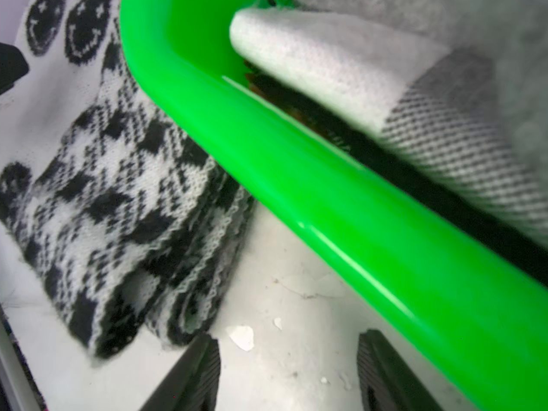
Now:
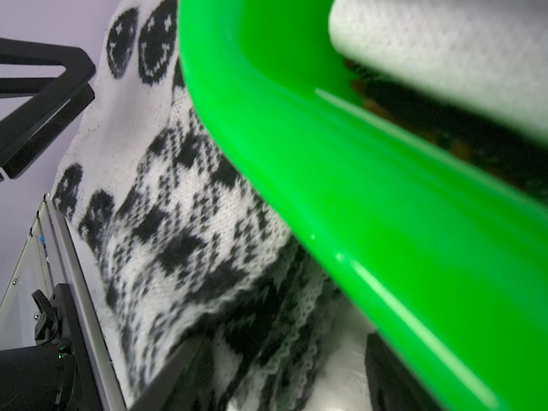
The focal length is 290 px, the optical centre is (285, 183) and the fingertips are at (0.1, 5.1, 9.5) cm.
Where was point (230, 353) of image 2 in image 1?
[149, 277]
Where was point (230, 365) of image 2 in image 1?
[149, 287]
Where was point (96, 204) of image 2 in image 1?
[9, 175]
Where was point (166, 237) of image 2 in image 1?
[91, 195]
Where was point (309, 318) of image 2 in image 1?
[214, 253]
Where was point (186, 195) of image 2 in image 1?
[113, 161]
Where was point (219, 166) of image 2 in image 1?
[145, 137]
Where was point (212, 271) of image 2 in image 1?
[142, 218]
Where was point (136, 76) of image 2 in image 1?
[61, 55]
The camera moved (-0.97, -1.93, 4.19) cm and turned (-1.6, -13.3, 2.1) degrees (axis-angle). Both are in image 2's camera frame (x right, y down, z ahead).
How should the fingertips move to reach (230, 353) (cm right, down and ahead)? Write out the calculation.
Match in image 1: (149, 277)
Lens distortion: small
Without the rotation = (149, 277) rotated by (1.6, 13.3, -2.1) degrees = (228, 265)
Disparity in y = 265 - 353 = -88 px
Pixels from centre = 265 - 183 = 82 px
Depth = (focal length * move down - pixels from centre * move ahead) / disparity = (290 * (-1.93) - 82 * 4.19) / (-88) = (-559.7 - 343.58) / (-88) = -903.28 / (-88) = 10.3 cm
Right of the camera: about -2.0 cm
Down from the camera: about 5.6 cm
Offset = (right, down, depth) - fingertips = (-2.0, 5.6, 10.3) - (0.1, 5.1, 9.5) = (-2.1, 0.5, 0.8) cm
If I closed now, would that point be between the fingertips? maybe
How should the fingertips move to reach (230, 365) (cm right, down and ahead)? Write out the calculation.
Match in image 1: (149, 287)
Lens distortion: small
Without the rotation = (149, 287) rotated by (1.6, 13.3, -2.1) degrees = (228, 274)
Disparity in y = 274 - 365 = -91 px
Pixels from centre = 274 - 183 = 91 px
Depth = (focal length * move down - pixels from centre * move ahead) / disparity = (290 * (-1.93) - 91 * 4.19) / (-91) = (-559.7 - 381.29) / (-91) = -940.99 / (-91) = 10.3 cm
Right of the camera: about -2.0 cm
Down from the camera: about 6.1 cm
Offset = (right, down, depth) - fingertips = (-2.0, 6.1, 10.3) - (0.1, 5.1, 9.5) = (-2.1, 1.0, 0.8) cm
If I closed now, would that point be between the fingertips? maybe
